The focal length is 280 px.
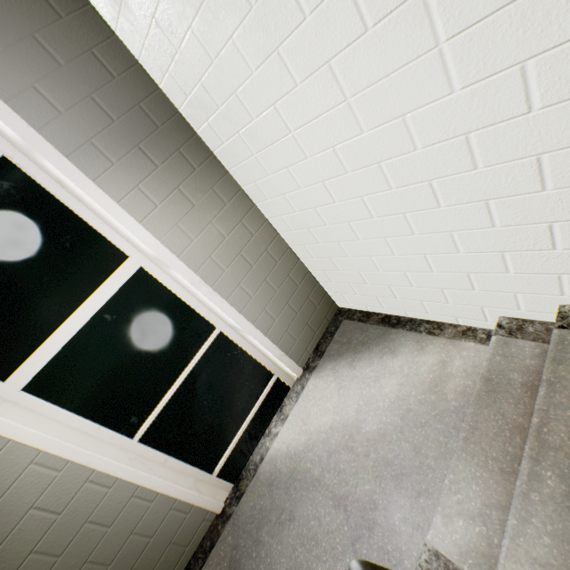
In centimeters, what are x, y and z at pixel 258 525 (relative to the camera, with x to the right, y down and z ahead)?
(-19, 173, 206)

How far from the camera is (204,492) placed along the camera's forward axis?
89.1 inches

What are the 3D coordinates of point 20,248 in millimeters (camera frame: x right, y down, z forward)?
(-1546, -211, 1669)

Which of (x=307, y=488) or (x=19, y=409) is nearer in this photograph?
(x=19, y=409)

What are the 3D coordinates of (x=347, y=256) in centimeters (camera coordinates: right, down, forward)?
(50, -22, 226)

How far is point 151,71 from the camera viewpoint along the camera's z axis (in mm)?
1832

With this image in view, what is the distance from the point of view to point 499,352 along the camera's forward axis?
1698 mm

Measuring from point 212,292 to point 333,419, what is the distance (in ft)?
4.52

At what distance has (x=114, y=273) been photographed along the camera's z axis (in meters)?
1.94

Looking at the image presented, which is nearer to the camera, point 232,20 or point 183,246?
point 232,20

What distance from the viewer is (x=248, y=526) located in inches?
82.6

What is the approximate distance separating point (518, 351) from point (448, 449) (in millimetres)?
702

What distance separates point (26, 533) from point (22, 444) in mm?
518

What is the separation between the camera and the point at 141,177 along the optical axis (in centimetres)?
186

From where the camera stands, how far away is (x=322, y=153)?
62.8 inches

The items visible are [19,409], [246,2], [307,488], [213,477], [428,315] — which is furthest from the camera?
[213,477]

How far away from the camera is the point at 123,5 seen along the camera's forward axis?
5.09 feet

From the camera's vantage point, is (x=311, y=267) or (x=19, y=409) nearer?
(x=19, y=409)

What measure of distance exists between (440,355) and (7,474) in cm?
274

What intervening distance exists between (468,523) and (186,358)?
1977mm

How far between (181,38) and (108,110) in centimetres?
62

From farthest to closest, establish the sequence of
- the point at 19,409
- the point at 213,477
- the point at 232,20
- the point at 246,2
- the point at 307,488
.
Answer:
1. the point at 213,477
2. the point at 307,488
3. the point at 19,409
4. the point at 232,20
5. the point at 246,2

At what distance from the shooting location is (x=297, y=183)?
191cm
